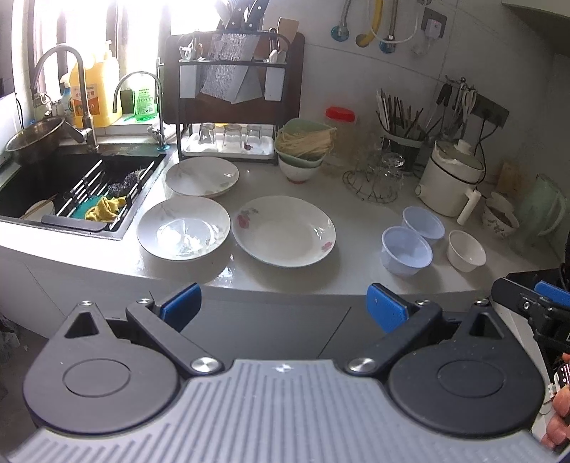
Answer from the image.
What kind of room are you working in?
A kitchen
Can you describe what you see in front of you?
Two dark robot arms reach toward a pale counter holding white plates, small bowls, utensils and a white pot, with a black sink on the left.
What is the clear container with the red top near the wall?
It is a clear storage jar with a red lid.
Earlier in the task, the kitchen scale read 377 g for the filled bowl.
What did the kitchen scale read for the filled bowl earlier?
377 g
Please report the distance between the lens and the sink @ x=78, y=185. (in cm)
62.3 centimeters.
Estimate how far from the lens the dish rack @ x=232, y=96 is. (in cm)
64.6 centimeters.
